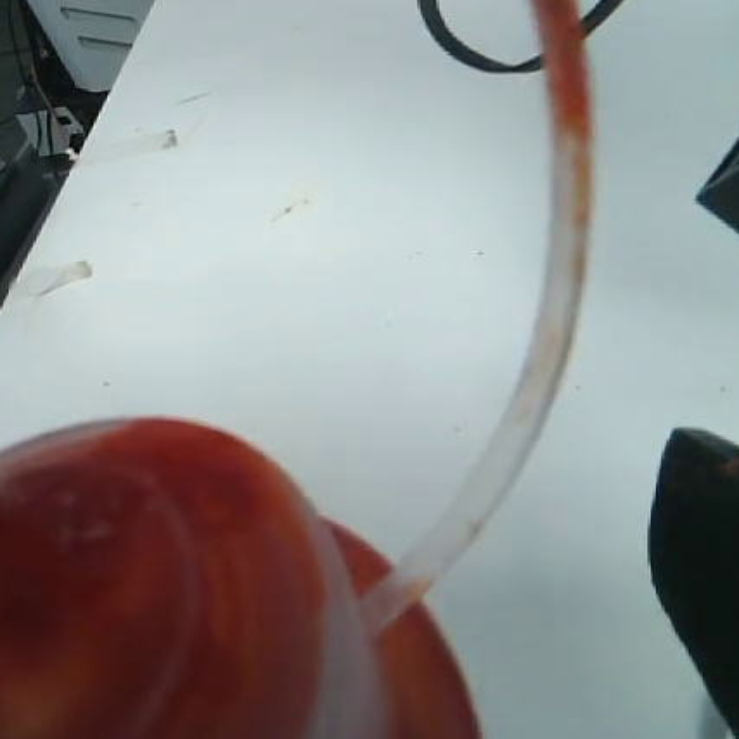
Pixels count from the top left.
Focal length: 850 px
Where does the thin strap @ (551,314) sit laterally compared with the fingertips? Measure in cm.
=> right by 9.7 centimeters
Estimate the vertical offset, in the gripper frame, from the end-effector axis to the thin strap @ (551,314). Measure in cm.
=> down by 4.3 centimeters
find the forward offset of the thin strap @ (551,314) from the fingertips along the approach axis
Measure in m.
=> 0.191 meters
